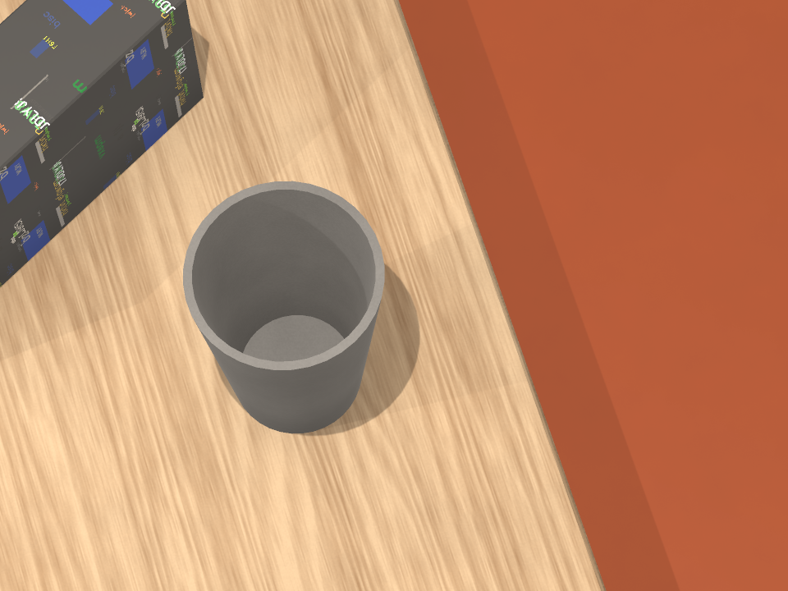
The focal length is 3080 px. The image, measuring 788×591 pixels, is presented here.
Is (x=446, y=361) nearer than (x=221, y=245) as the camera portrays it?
No

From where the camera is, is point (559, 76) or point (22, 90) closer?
point (22, 90)

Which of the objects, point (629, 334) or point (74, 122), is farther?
point (629, 334)

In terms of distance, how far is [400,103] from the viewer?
1.145m

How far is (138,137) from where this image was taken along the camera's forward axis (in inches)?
44.22

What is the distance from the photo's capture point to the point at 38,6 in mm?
1066

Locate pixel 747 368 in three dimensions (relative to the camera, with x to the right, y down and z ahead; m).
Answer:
(0.238, 0.049, 2.080)

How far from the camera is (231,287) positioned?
1068 millimetres

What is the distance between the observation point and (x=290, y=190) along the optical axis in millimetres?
1026

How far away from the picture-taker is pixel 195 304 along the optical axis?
101.2cm

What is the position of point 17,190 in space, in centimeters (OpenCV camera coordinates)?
(-13.1, -3.7, 107.0)

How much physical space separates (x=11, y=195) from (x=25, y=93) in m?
0.038

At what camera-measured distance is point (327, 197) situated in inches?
40.33

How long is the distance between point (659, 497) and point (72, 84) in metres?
1.055

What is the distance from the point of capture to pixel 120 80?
107.2 cm

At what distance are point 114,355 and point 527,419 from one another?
0.494 feet

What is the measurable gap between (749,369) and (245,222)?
1.083 metres
